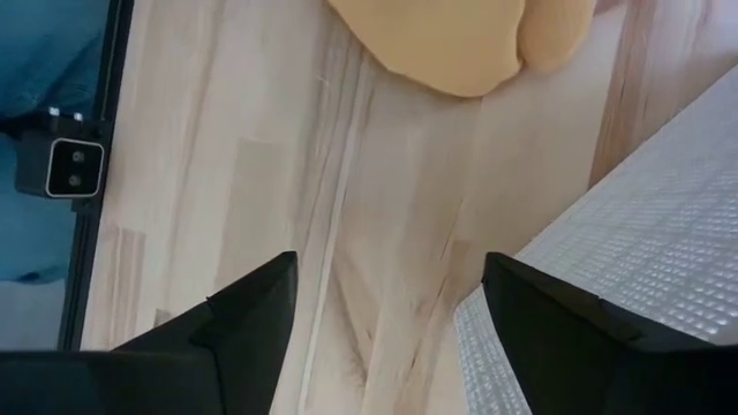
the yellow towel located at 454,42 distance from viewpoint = 29 cm
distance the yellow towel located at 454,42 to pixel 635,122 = 15 cm
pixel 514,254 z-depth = 29 cm
